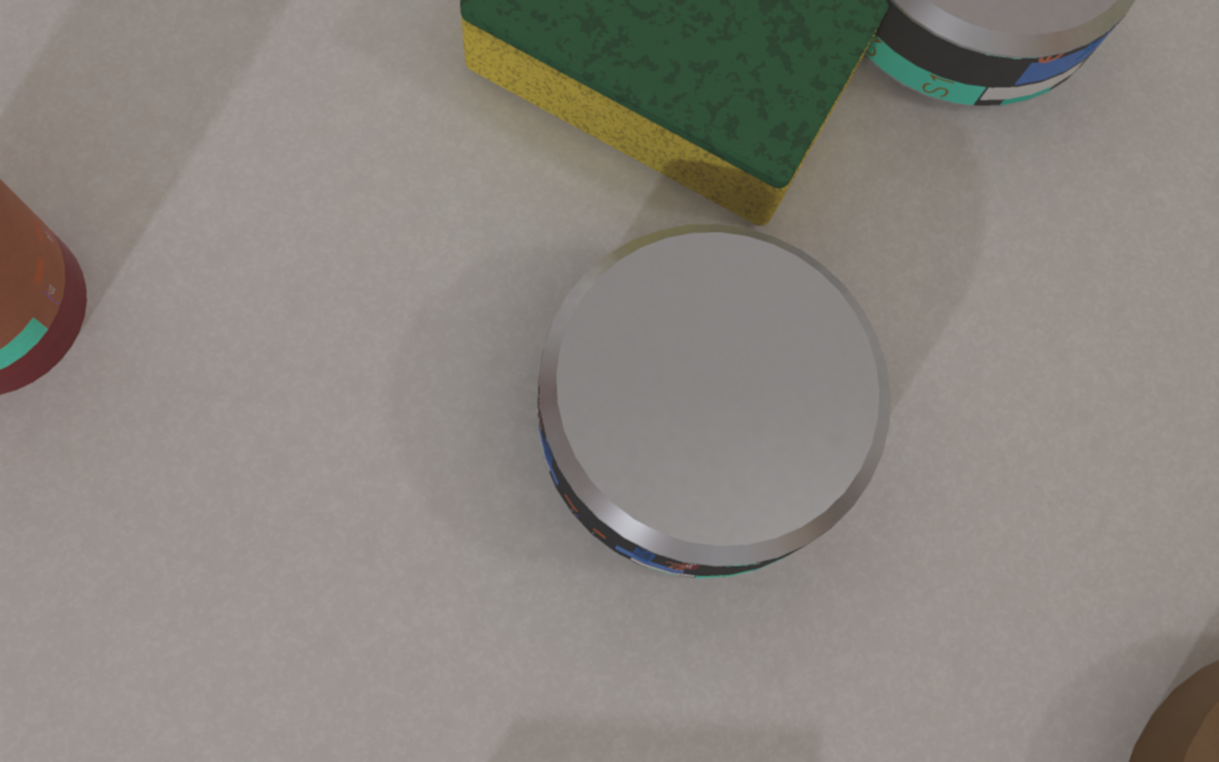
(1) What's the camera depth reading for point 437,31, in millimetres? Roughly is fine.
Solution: roughly 327 millimeters
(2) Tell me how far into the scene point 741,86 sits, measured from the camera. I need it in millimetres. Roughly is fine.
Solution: roughly 294 millimeters
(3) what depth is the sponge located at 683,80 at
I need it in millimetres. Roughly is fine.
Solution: roughly 293 millimeters
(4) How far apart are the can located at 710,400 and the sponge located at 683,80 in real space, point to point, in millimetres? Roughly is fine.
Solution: roughly 87 millimeters
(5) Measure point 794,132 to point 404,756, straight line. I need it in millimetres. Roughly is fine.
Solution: roughly 183 millimeters
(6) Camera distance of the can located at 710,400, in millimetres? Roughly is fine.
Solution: roughly 265 millimeters
